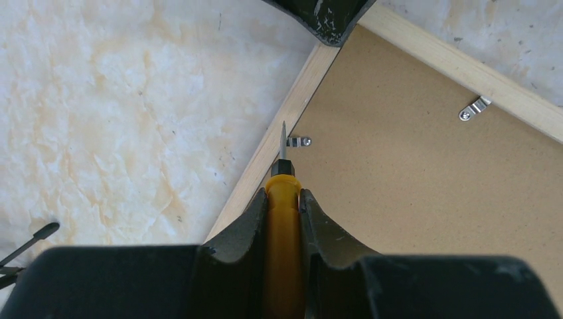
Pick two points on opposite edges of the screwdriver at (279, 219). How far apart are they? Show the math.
Actual size ~ 1.3 cm
Edge pixels: (266, 219), (299, 219)
Size in the image = 299 - 266 = 33 px
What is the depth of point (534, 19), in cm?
17.7
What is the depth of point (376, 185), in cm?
21.7
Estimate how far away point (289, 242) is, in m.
0.104
